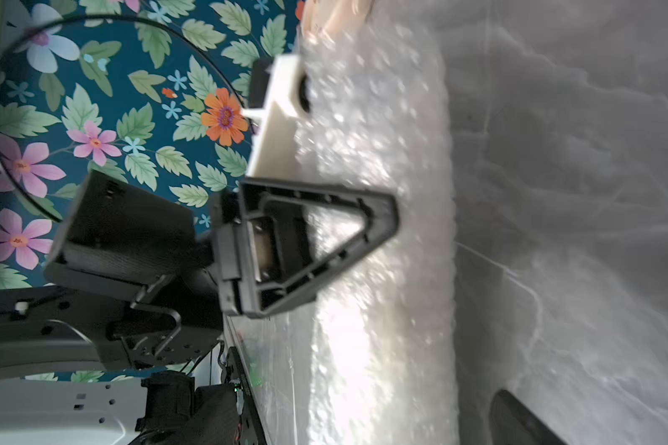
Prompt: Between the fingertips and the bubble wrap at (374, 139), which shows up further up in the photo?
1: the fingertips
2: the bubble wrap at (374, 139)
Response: 2: the bubble wrap at (374, 139)

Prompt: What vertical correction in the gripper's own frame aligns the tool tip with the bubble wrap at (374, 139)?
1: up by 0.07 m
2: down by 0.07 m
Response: 1: up by 0.07 m

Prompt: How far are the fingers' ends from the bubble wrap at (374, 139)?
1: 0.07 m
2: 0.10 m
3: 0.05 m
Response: 2: 0.10 m

